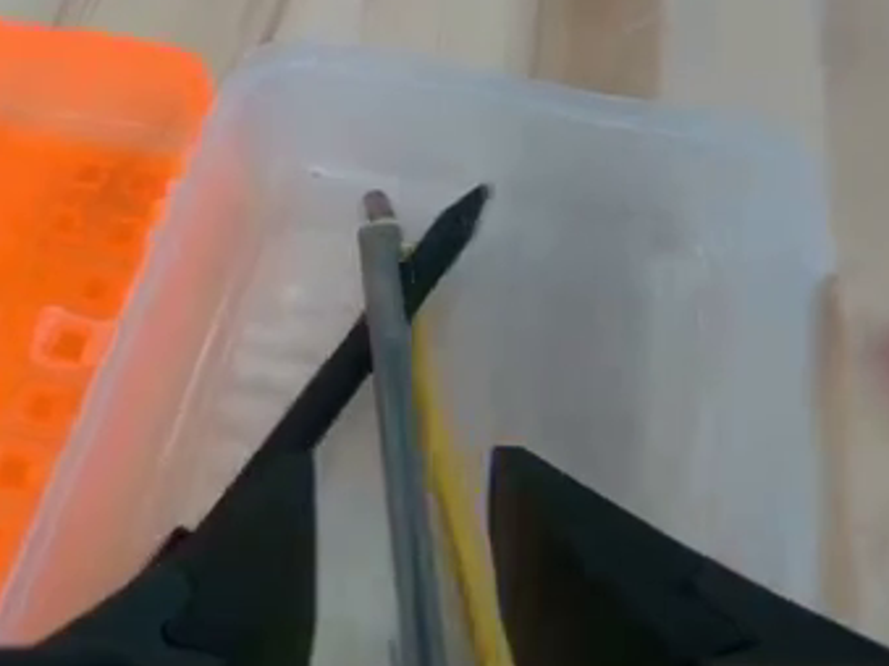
Question: Exchanging the yellow pencil at (465, 551) with the dark pen at (331, 389), does the yellow pencil at (465, 551) travel toward the image's left or right side?
Answer: left

Question: In the camera image, which one lacks the other on its left side: the yellow pencil at (465, 551) or the dark pen at (331, 389)?
Answer: the dark pen

